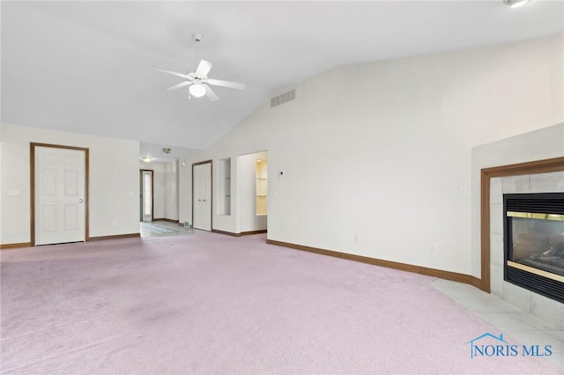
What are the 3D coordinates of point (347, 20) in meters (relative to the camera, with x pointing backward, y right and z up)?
(-2.99, 0.73, 1.86)

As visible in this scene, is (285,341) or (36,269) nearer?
(285,341)

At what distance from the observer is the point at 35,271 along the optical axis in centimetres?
368

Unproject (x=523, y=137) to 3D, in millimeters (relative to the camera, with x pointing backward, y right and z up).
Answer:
(-2512, 2252, 465)

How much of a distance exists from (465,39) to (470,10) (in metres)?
0.61

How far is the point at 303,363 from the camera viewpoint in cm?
169

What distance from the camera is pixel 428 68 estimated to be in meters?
3.63

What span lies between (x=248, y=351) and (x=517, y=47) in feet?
13.4

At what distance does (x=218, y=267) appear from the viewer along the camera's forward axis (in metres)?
3.94

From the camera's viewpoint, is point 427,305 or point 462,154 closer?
point 427,305

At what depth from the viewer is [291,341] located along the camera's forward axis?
193cm

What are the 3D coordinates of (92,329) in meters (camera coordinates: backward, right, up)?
(-2.10, -1.48, -1.11)

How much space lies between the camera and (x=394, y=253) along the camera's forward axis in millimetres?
3934

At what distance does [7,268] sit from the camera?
3.81 metres

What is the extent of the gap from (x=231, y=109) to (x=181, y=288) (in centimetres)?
438

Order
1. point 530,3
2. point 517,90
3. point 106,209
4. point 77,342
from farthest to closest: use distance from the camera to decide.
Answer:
1. point 106,209
2. point 517,90
3. point 530,3
4. point 77,342

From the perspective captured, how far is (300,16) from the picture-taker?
299 cm

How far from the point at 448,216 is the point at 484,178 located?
65cm

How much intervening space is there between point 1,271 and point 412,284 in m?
5.41

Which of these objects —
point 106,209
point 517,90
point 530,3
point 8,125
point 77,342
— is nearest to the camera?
point 77,342

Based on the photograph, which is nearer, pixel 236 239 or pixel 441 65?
pixel 441 65

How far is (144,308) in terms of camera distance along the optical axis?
2479 mm

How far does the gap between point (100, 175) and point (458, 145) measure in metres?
7.12
